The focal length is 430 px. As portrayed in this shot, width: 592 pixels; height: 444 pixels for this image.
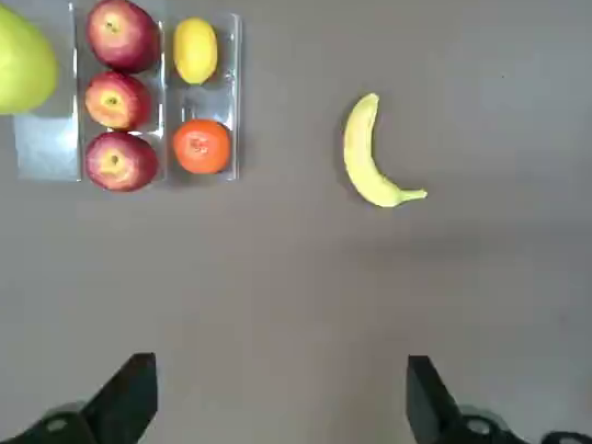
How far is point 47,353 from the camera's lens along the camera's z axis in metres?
0.716

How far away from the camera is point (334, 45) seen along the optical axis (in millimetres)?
617

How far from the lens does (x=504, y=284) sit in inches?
26.31

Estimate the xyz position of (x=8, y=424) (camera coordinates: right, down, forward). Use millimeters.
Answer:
(-498, 352, 742)

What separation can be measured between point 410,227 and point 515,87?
0.845ft

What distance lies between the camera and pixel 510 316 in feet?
2.220

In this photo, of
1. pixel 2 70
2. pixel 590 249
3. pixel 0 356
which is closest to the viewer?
pixel 2 70

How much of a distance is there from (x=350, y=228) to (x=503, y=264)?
0.251 metres

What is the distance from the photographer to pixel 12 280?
69.6 cm

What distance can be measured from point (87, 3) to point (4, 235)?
0.393 m

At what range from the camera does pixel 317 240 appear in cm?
66.8

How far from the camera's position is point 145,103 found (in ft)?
1.721

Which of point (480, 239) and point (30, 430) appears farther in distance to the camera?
point (480, 239)

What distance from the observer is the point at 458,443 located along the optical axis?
8.9 cm

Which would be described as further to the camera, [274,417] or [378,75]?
[274,417]

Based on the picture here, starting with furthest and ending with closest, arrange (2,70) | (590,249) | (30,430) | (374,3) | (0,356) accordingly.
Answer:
(0,356)
(590,249)
(374,3)
(2,70)
(30,430)

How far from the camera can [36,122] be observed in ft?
1.667

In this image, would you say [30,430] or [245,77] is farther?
[245,77]

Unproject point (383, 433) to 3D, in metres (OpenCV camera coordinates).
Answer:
(0.150, 0.363, 0.720)

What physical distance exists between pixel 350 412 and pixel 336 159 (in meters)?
0.426

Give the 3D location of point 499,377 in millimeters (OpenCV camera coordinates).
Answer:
(339, 260, 695)

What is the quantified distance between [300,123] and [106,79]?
268 mm

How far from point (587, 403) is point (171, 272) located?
2.386 feet
